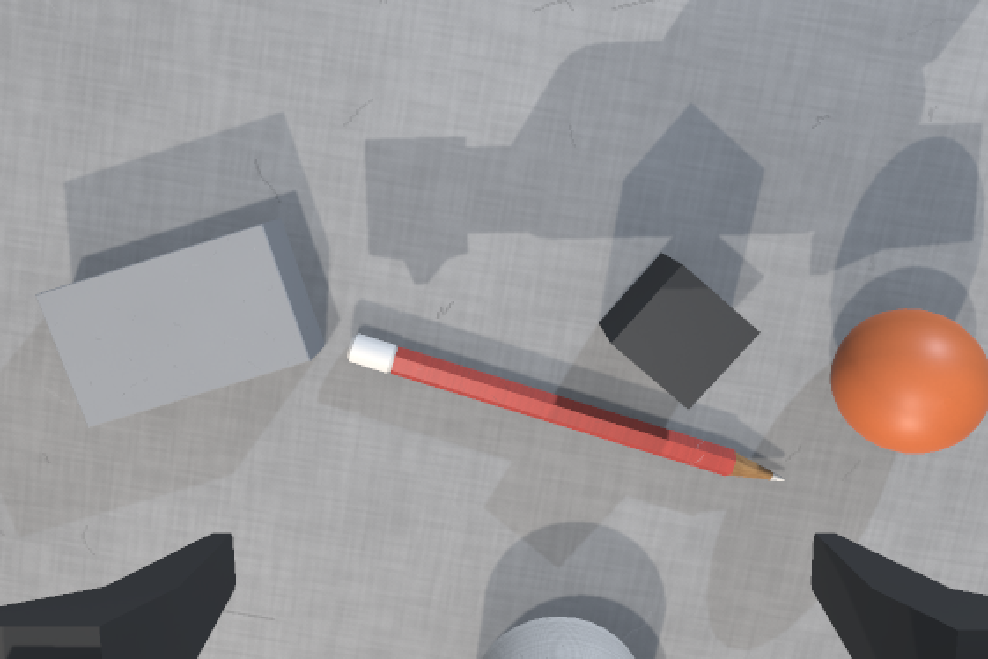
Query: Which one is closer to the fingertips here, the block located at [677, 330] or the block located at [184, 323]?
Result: The block located at [677, 330].
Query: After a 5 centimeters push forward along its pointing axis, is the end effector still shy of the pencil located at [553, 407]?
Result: Yes.
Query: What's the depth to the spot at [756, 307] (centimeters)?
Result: About 24.3 centimeters.
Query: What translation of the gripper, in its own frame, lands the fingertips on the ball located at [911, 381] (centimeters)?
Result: 10.0 centimeters right / 1.5 centimeters up / 6.8 centimeters forward.
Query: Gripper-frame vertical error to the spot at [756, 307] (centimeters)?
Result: 2.7 centimeters up.
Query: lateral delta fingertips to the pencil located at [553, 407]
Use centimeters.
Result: 1.1 centimeters right.
